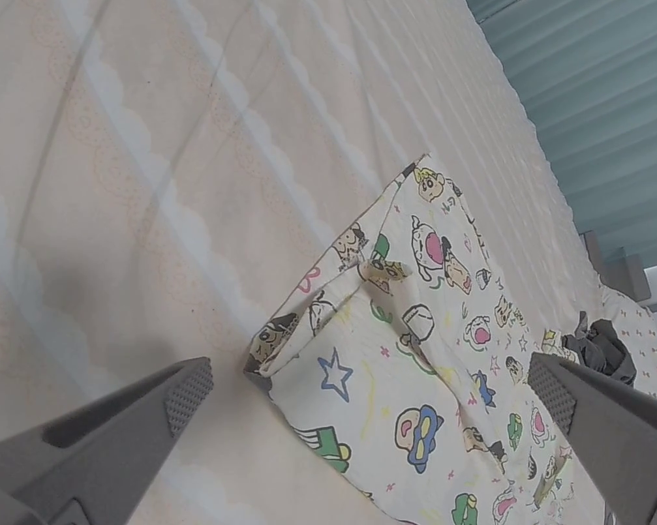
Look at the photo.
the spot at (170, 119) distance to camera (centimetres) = 16.4
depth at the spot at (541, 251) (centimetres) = 65.6
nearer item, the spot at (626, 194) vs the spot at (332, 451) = spot at (332, 451)
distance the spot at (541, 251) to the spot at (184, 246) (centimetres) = 72.7
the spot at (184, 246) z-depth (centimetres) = 16.0
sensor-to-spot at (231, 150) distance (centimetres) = 18.9
